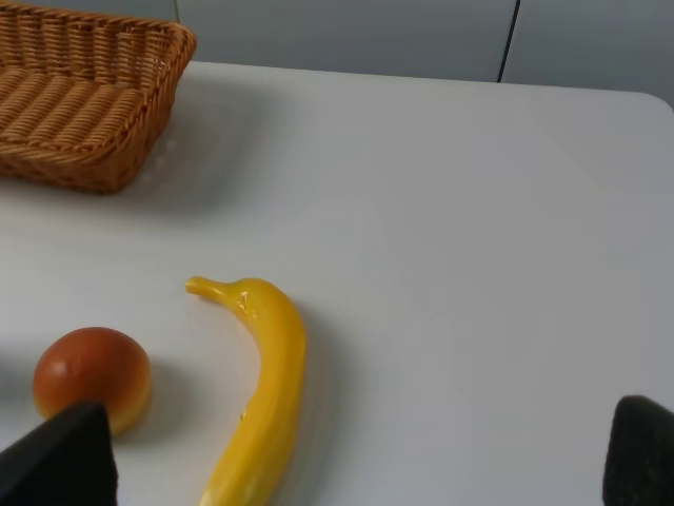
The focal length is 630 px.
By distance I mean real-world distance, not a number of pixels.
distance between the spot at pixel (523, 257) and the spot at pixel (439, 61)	35.3 centimeters
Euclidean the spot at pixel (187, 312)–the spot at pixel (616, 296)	31.2 centimeters
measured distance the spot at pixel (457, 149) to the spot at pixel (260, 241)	20.8 centimeters
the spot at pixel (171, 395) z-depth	40.7 centimeters
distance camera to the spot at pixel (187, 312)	45.1 centimeters
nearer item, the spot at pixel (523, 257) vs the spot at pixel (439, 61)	The spot at pixel (523, 257)
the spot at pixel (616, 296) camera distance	47.1 centimeters
